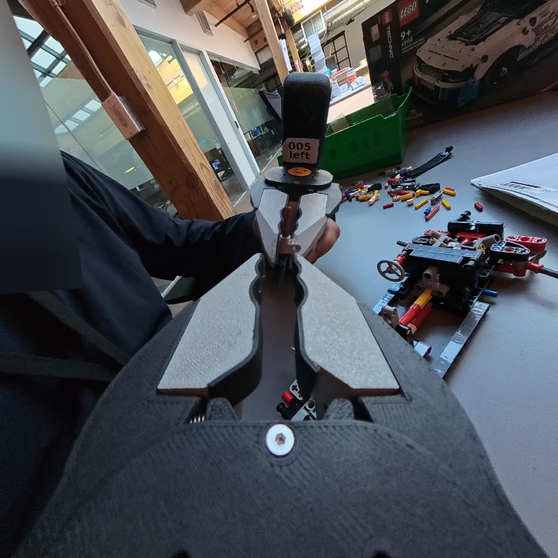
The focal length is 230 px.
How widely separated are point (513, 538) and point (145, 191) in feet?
13.94

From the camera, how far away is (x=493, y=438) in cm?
13.0

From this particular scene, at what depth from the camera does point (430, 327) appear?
0.633 ft

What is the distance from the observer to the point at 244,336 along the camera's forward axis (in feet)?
0.26

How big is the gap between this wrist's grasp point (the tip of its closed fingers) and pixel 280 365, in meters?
0.12

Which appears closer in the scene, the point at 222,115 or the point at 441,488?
the point at 441,488

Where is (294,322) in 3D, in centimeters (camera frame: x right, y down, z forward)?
(1.8, 5.0, 26.5)

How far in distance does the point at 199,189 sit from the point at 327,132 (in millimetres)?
559

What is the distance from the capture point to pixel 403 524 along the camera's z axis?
3.9 centimetres

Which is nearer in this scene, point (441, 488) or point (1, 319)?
point (441, 488)

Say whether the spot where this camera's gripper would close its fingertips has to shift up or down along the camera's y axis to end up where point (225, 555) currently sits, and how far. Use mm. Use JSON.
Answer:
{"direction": "down", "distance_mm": 57}

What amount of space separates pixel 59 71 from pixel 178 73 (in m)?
1.61

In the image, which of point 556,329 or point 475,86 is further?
point 475,86

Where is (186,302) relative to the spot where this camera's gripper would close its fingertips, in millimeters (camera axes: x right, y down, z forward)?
(-184, 61, 312)

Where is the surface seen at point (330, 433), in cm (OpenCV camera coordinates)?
(1.1, 3.4, 5.1)

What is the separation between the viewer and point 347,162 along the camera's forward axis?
1.734 ft

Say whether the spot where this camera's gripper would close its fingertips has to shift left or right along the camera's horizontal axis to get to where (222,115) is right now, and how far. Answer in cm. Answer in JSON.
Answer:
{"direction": "left", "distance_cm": 110.5}

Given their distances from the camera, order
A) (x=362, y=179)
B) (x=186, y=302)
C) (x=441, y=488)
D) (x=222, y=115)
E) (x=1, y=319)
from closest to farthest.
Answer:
(x=441, y=488) < (x=1, y=319) < (x=186, y=302) < (x=362, y=179) < (x=222, y=115)

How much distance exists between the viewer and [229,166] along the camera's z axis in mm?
4716

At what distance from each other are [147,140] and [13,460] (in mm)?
1004

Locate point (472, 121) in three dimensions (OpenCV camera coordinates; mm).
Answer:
(414, -336, 500)

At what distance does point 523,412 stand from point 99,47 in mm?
1208

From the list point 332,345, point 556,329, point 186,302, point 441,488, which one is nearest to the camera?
point 441,488

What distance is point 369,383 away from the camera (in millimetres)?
65

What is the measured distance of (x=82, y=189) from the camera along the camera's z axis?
0.30 metres

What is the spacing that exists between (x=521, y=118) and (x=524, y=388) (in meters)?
0.53

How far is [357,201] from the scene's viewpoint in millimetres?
437
